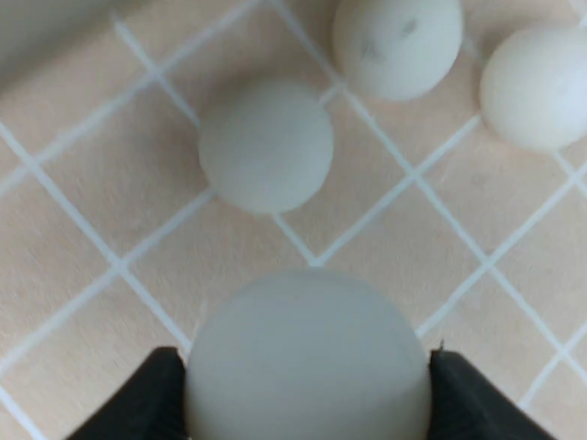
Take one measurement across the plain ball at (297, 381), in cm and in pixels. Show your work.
Real size ≈ 3.7 cm
Edge pixels: (186, 381), (429, 381)
Size in pixels = 429 − 186 = 243 px
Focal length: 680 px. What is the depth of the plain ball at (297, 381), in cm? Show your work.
Depth = focal length × real size ÷ size in pixels = 680 × 3.7 ÷ 243 = 10.4 cm
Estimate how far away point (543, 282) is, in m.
0.234
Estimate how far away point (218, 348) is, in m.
0.102
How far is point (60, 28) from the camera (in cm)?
20.4
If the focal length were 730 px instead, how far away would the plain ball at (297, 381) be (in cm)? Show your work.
Depth = focal length × real size ÷ size in pixels = 730 × 3.7 ÷ 243 = 11.1 cm
